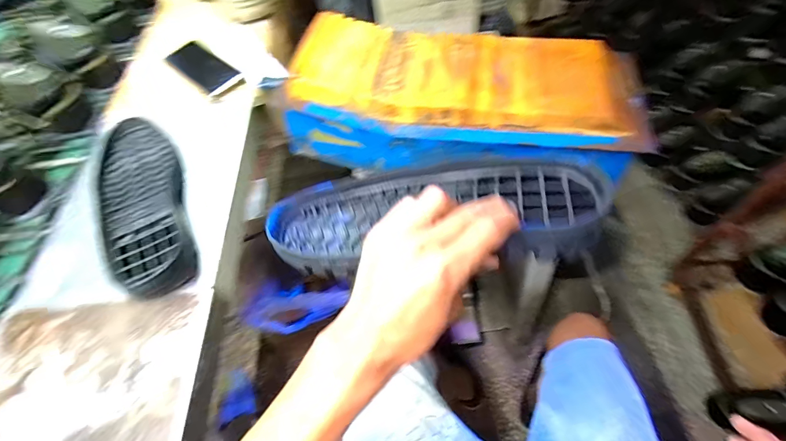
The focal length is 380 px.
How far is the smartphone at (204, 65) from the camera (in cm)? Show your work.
Edges: (179, 48), (231, 88)
Real size across the line of sight: about 11.4 cm
Apparent size = sqrt((231 - 179)^2 + (88 - 48)^2) = 66 px
Depth = focal length * real size / apparent size = 380 * 11.4 / 66 = 65.6 cm
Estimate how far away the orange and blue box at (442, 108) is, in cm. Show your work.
Edges: (281, 90), (652, 130)
Real size across the line of sight: about 45.8 cm
Apparent size = sqrt((652 - 281)^2 + (130 - 90)^2) = 373 px
Depth = focal length * real size / apparent size = 380 * 45.8 / 373 = 46.7 cm
